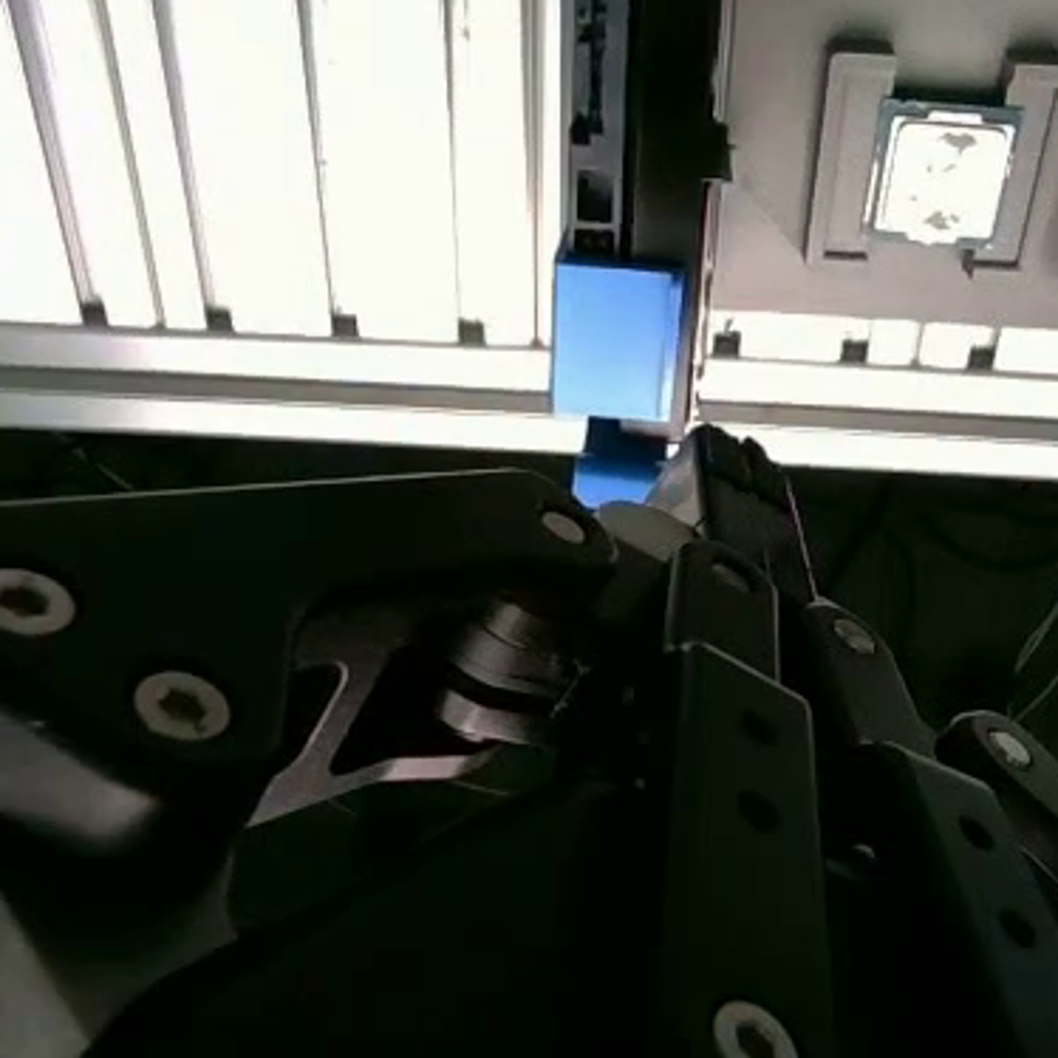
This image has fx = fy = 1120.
the processor chip near (943, 154) width (real): 1.4 in
the processor chip near (943, 154) distance from lens: 11.7 in
